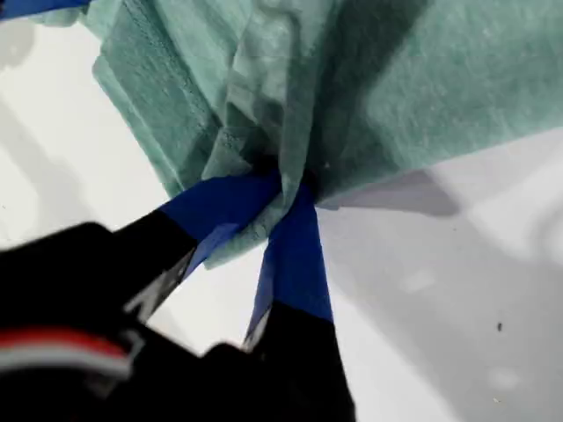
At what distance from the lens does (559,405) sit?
134 millimetres

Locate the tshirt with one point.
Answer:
(422,79)

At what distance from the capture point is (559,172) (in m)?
0.107
